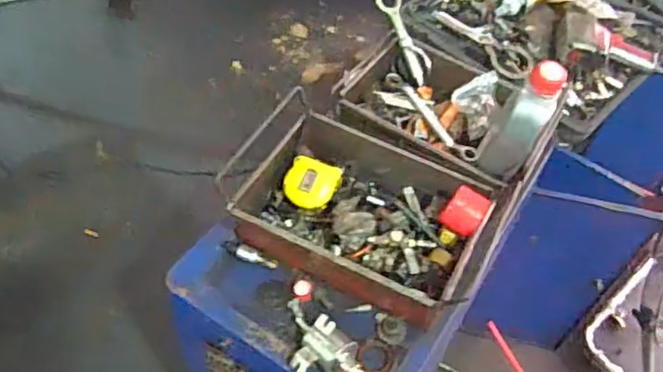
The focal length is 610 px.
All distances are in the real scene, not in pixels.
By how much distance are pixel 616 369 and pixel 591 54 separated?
3.297 feet

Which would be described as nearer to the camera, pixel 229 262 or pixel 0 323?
pixel 229 262

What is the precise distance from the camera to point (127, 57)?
8.215ft

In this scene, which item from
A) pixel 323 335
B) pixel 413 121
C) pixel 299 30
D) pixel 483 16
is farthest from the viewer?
pixel 299 30

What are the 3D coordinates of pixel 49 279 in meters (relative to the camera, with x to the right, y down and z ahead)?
(-0.979, 0.326, 2.120)

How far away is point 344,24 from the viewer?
2.759 m

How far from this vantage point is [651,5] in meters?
1.466

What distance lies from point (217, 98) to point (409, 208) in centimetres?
162.4

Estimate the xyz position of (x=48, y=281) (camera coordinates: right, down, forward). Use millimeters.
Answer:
(-984, 332, 2119)

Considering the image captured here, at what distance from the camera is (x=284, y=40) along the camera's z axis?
2.752 m

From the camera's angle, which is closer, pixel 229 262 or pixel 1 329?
pixel 229 262

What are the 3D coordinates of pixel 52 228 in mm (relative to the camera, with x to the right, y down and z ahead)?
(-976, 150, 2135)

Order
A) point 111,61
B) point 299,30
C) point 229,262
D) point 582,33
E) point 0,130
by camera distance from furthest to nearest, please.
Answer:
point 299,30 → point 111,61 → point 0,130 → point 582,33 → point 229,262

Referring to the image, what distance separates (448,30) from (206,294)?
0.783m

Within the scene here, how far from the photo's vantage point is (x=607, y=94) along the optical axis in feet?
3.986

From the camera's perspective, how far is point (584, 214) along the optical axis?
127.3 centimetres

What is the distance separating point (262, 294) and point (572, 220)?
72.8 cm

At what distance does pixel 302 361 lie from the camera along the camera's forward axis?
80.5cm

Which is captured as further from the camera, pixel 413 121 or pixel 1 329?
pixel 1 329

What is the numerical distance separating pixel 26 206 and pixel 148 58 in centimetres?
78.3

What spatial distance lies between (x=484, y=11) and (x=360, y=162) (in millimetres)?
569

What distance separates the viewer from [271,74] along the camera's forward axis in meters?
2.526

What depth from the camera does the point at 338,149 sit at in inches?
41.88
